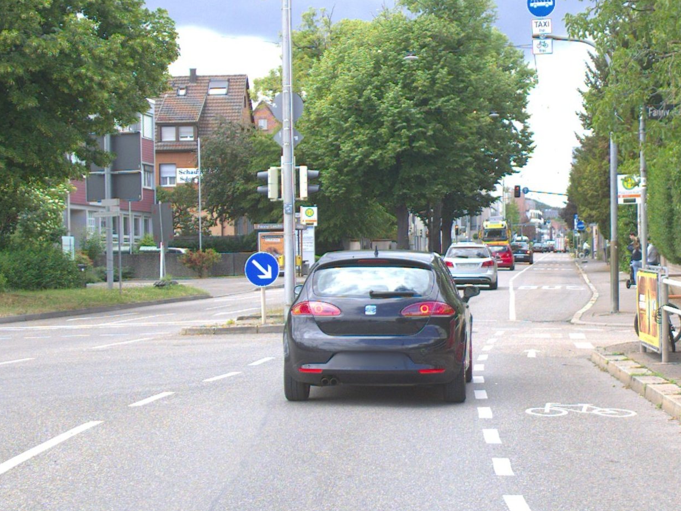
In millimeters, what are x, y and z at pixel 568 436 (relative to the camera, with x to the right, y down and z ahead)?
(1806, 1423, 14963)

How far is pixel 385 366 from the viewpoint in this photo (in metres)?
16.7

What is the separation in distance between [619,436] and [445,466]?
2.45 meters

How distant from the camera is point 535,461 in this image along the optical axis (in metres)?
13.2

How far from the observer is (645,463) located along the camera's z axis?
43.7ft

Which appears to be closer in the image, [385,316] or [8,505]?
[8,505]

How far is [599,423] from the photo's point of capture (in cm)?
1604

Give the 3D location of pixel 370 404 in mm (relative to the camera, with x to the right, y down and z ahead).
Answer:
(282, 1382, 17621)

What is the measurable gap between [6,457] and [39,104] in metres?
33.3

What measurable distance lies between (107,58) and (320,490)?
35.0 metres

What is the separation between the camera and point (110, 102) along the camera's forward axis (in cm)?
5348

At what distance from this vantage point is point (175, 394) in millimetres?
18557

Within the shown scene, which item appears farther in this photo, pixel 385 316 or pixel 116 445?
pixel 385 316

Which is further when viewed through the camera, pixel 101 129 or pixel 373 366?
pixel 101 129

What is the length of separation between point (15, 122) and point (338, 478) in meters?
35.7

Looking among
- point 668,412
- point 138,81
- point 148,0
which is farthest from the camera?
point 148,0

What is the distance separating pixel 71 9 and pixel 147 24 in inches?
93.1

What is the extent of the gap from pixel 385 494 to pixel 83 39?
34.7 metres

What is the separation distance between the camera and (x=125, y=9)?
48031mm

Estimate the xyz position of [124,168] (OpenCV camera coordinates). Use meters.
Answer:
(-6.64, -2.68, 58.23)

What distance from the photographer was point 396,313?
16.9 m

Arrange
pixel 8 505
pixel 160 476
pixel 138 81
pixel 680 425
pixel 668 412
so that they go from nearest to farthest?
pixel 8 505 < pixel 160 476 < pixel 680 425 < pixel 668 412 < pixel 138 81

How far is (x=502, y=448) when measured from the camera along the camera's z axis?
46.5 feet
